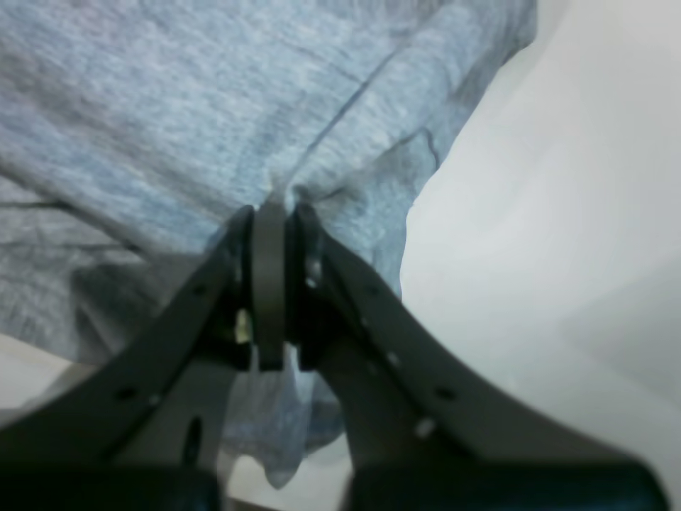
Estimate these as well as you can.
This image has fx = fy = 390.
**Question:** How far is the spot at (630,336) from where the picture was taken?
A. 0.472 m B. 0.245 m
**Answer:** B. 0.245 m

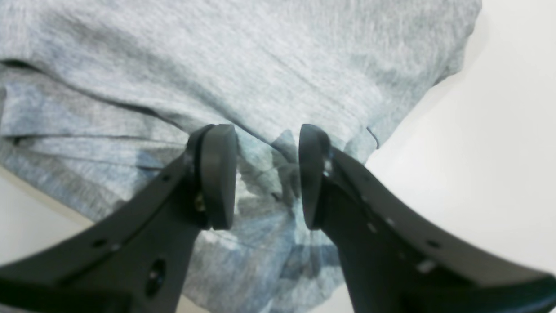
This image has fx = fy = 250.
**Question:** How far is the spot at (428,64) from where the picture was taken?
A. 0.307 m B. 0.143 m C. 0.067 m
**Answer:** B. 0.143 m

